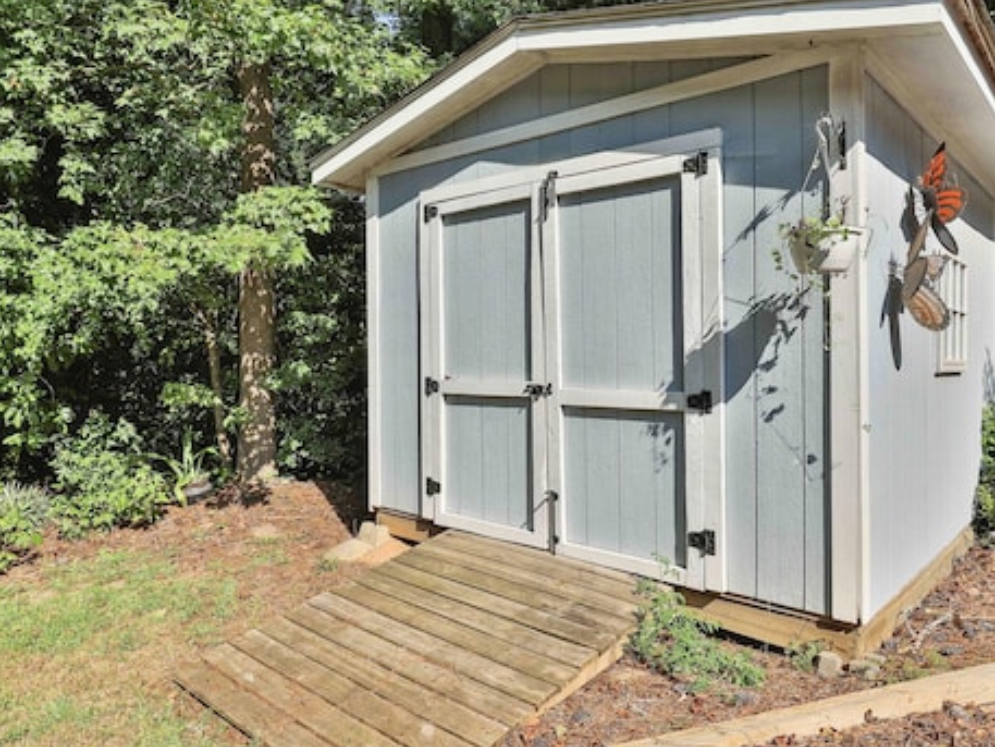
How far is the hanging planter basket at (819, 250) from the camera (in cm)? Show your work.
Opposite edges: (784, 234), (864, 234)
Actual span ≈ 30.7 cm
Apparent span = 864 − 784 = 80 px
Focal length ≈ 720 px
Distance = focal length × actual span / apparent span = 720 × 30.7 / 80 = 276.3 cm
